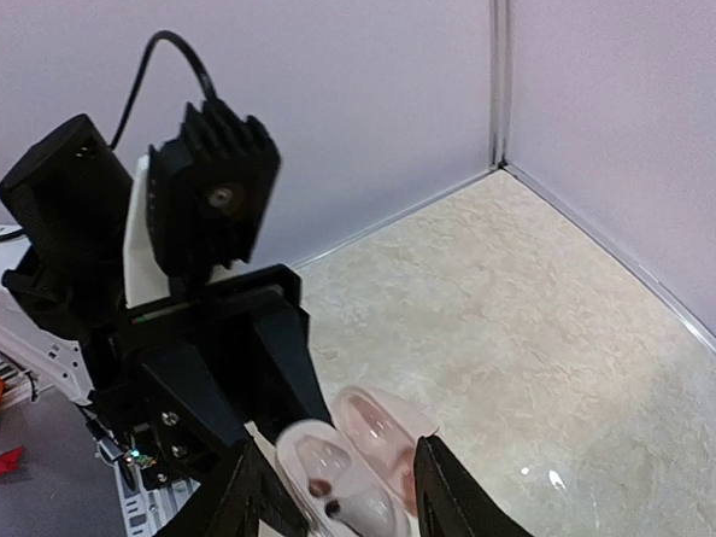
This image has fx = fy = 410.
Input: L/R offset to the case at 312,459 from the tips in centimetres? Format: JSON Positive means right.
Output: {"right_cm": -0.6}
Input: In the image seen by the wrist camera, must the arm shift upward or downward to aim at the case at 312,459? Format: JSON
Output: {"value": "down"}
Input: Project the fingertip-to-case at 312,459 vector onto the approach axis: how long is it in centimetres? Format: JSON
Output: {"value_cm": 0.7}
